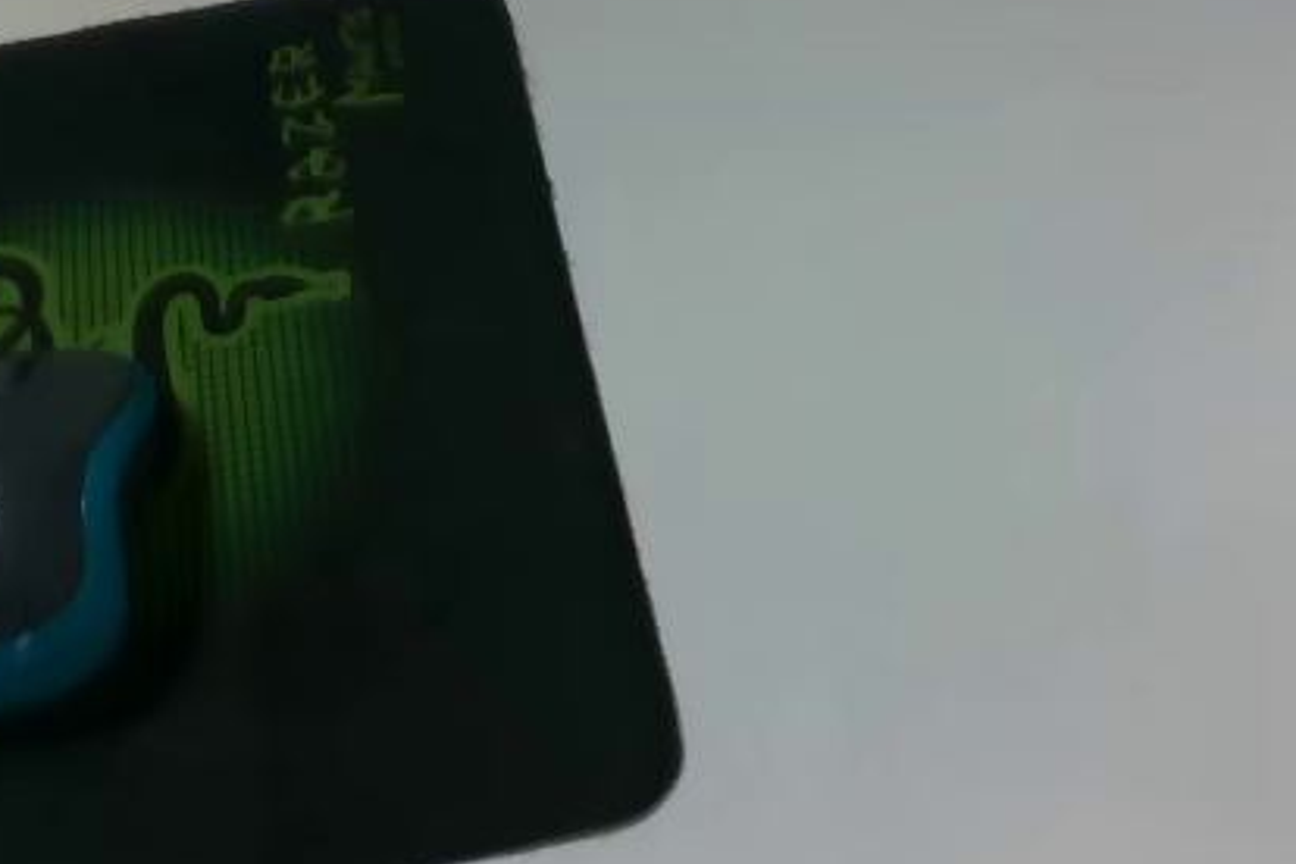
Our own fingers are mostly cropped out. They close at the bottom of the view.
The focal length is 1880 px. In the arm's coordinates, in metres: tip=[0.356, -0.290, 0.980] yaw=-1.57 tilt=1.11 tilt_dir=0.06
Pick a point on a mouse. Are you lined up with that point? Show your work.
Mouse: pixel (17, 461)
Where the gripper would land, going straight down: below the image
Error right in the image ≈ -0.152 m
Error up in the image ≈ 0.195 m
Image right, in the arm's axes = (cos(yaw), sin(yaw)) = (cos(-1.57), sin(-1.57)) = (0.001, -1.000)
Image up, in the arm's axes = (-sin(yaw), cos(yaw)) = (1.000, 0.001)
Move = error right * image right + error up * image up = -0.152 * (0.001, -1.000) + 0.195 * (1.000, 0.001) = (0.195, 0.152) m
New position = tip + move = (0.356, -0.290) + (0.195, 0.152) = (0.551, -0.138) m
Distance to move = sqrt(0.195^2 + 0.152^2) = 0.247 m
Lined up (within 0.02 m)? 0.247 >= 0.02, so no
